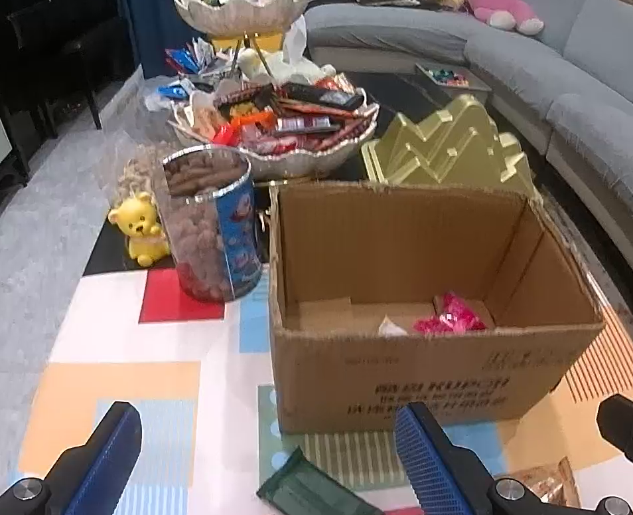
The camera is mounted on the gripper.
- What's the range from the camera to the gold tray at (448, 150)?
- 40.6 cm
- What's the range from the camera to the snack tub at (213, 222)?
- 36.1 cm
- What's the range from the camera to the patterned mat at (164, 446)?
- 31.0 cm
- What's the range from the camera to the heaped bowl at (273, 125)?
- 49.6 cm
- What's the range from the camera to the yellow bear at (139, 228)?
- 44.5 cm
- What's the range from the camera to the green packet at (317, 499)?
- 27.7 cm
